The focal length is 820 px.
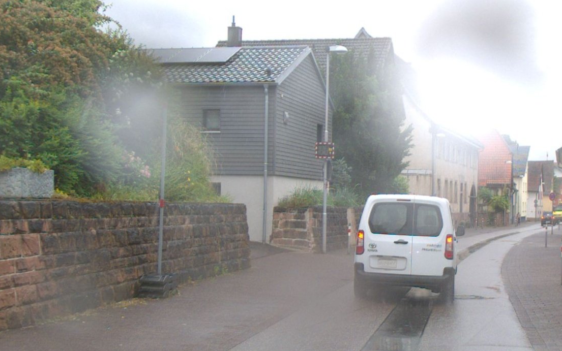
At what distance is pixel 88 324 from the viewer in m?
10.6

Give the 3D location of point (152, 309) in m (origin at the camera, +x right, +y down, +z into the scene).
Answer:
(-1.87, 1.88, 12.24)

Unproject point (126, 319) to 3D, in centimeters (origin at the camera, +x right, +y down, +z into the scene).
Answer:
(-201, 180, 1095)

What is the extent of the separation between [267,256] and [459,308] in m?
10.9

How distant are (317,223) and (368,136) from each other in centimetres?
930

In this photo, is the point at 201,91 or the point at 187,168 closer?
the point at 187,168

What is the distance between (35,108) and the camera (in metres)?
12.2

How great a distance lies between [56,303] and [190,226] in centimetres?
538

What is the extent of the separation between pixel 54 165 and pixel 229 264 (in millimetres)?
6140

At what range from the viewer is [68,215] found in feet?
36.7

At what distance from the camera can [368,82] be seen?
34690 millimetres

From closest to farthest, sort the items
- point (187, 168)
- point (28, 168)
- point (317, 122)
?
point (28, 168), point (187, 168), point (317, 122)

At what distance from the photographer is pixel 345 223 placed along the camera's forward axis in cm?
2952

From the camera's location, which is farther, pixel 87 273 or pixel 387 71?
pixel 387 71

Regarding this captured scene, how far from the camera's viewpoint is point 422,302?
643 inches

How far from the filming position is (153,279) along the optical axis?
13.2 meters

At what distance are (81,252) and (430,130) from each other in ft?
151

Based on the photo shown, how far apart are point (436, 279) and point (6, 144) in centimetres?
688

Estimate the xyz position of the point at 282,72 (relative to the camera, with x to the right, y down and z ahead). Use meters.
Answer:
(0.05, -3.29, 27.78)

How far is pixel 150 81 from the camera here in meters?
15.8

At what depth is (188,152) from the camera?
19.4m

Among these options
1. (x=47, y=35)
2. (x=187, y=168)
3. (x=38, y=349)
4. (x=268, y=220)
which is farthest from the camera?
(x=268, y=220)
